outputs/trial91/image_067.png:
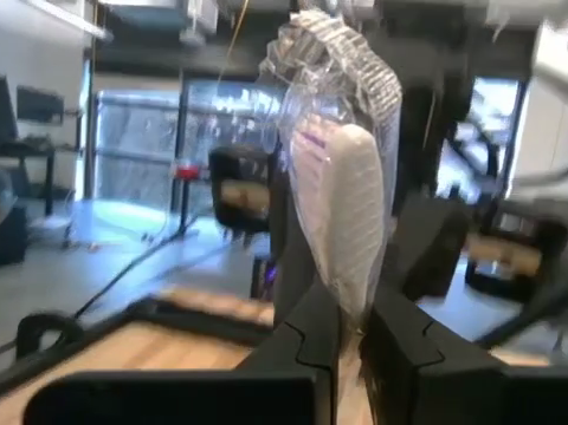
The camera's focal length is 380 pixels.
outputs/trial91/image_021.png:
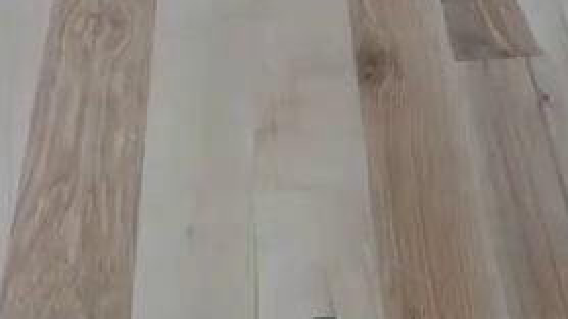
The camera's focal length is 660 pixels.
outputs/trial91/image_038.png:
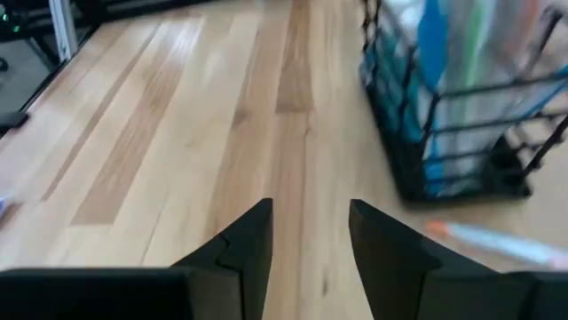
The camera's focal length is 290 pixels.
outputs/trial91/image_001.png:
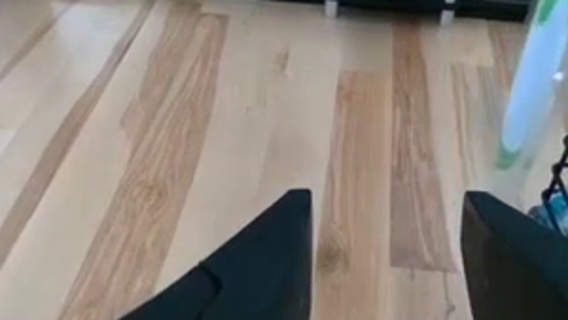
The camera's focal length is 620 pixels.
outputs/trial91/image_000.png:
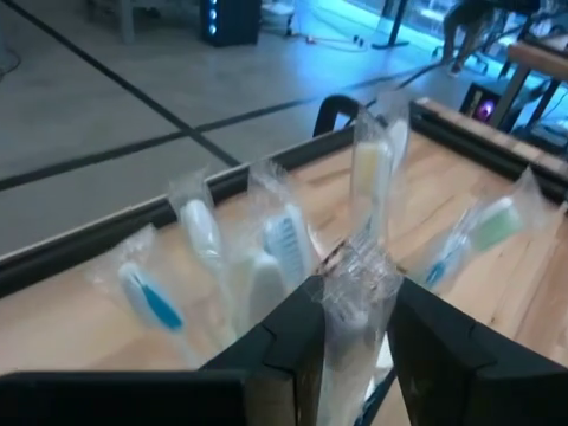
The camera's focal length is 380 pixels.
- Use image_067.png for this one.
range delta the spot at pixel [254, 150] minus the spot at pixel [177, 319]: -0.453 m
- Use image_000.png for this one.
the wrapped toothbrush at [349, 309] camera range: 0.087 m
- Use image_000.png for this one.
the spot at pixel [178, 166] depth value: 2.029 m
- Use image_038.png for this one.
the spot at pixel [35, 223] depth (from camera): 0.264 m
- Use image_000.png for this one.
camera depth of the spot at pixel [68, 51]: 2.983 m
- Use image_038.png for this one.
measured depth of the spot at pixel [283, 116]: 0.279 m
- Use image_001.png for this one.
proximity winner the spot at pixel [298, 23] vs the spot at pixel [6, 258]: The spot at pixel [6, 258]
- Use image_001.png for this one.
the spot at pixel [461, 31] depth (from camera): 0.542 m
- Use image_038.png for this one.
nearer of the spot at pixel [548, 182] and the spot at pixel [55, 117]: The spot at pixel [548, 182]
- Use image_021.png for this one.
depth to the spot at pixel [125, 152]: 0.281 m
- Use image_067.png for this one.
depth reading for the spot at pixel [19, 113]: 3.871 m
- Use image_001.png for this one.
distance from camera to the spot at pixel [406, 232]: 0.383 m
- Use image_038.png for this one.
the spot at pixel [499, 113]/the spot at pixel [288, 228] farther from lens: The spot at pixel [288, 228]
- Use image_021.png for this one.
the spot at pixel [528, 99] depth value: 0.273 m
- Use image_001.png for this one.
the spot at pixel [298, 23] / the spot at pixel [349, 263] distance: 0.259 m
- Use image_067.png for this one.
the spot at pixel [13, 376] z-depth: 0.478 m
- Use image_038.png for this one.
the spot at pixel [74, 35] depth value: 0.477 m
